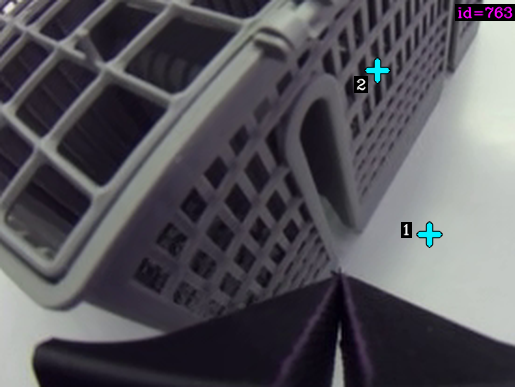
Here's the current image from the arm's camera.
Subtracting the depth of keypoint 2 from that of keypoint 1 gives 1.9 in.
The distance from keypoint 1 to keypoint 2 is 3.1 in.
